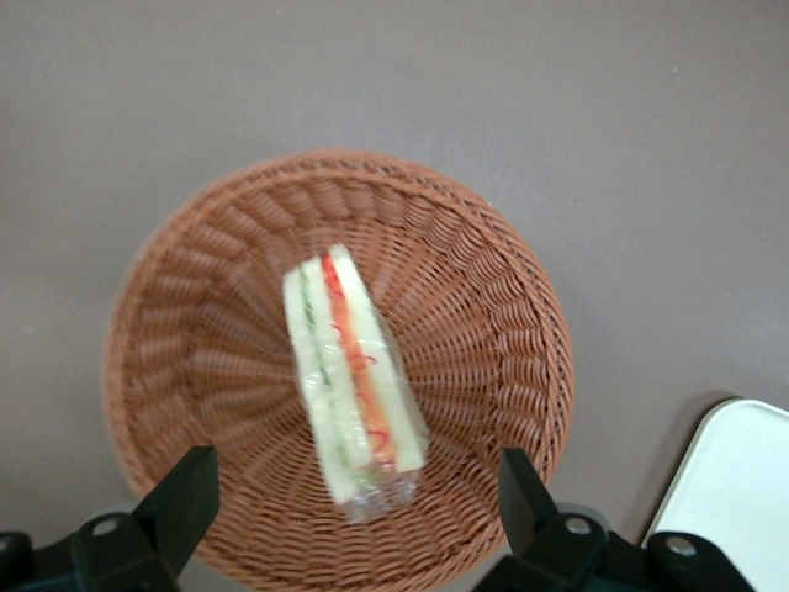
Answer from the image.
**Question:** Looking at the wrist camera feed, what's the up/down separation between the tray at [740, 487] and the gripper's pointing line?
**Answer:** Down: 12.1 cm

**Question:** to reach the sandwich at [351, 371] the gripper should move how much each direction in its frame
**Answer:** Left: 1.2 cm, up: 0.0 cm, forward: 9.3 cm

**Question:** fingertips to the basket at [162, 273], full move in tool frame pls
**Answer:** Left: 13.2 cm, up: 4.8 cm, forward: 13.9 cm

